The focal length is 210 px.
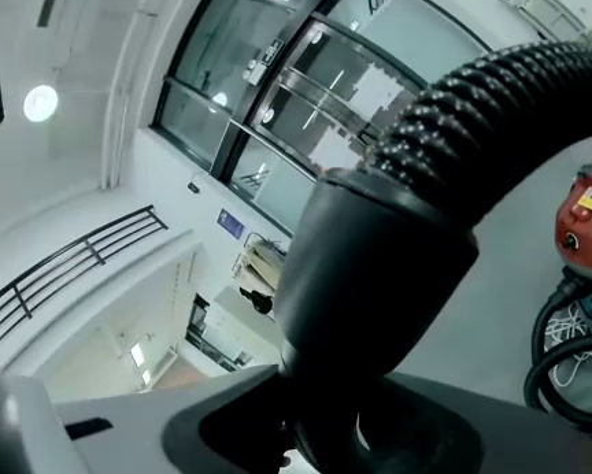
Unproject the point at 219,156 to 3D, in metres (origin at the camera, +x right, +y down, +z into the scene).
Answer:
(-1.148, -1.215, 3.057)

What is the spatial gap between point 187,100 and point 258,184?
196.8 centimetres

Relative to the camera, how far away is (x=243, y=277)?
3085 millimetres

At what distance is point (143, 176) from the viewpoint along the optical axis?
11.697 ft

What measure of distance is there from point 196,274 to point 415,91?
464.9 cm

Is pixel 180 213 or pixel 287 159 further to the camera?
pixel 180 213

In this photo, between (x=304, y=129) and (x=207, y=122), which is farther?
(x=207, y=122)

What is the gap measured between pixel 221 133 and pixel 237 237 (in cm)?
164.8

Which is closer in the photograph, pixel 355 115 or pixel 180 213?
pixel 355 115

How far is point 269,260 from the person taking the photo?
263.8cm

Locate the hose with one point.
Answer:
(535, 106)

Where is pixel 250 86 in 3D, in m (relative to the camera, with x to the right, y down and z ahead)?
(-0.635, -1.979, 2.498)

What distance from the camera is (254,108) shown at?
265.1 centimetres

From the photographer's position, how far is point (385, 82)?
1997mm

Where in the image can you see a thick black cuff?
[370,284]

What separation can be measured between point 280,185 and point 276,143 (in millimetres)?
590

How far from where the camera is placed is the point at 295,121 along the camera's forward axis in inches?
101.16

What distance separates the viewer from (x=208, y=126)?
10.275ft

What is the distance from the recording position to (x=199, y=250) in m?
3.73
